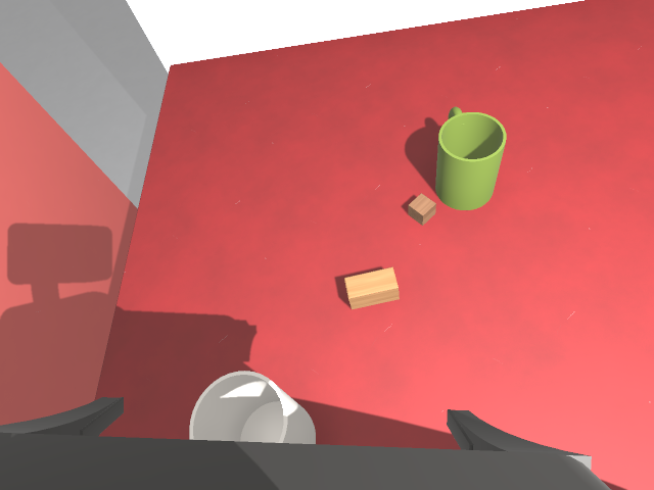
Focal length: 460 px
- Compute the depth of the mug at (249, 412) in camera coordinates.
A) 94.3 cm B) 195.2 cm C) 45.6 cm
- C)
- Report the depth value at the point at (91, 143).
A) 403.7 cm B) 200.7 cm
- B)
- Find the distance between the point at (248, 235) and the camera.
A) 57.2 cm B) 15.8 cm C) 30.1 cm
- A)
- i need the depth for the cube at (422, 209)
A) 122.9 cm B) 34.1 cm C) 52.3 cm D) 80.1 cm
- C)
